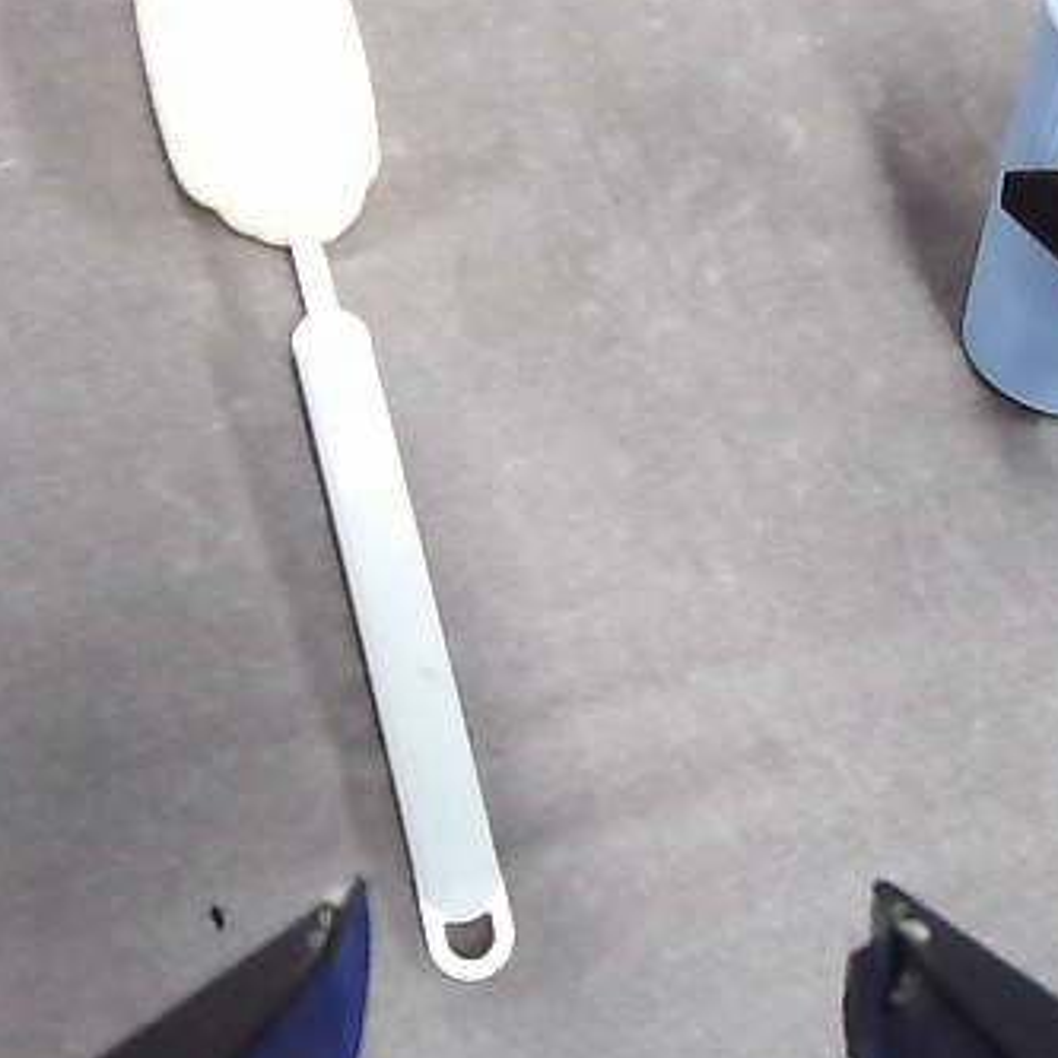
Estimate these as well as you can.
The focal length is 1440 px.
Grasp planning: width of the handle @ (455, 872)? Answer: approximately 1.9 centimetres
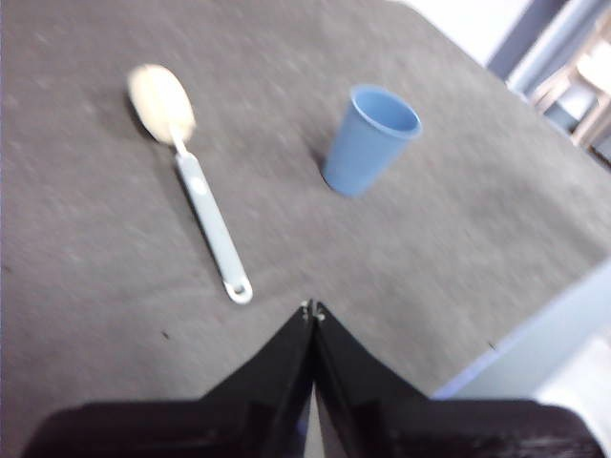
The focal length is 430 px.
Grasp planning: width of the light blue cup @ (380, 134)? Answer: approximately 6.9 centimetres
